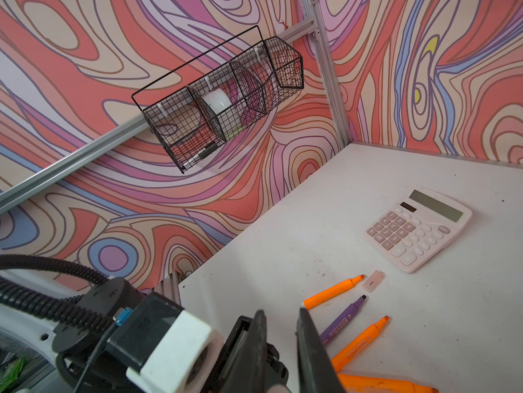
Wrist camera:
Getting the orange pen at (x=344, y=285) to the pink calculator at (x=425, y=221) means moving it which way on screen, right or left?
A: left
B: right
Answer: B
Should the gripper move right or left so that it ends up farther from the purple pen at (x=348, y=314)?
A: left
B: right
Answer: A
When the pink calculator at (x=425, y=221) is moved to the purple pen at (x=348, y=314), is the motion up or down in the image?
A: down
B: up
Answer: A
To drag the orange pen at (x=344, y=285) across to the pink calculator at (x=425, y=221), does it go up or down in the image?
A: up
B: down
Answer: A
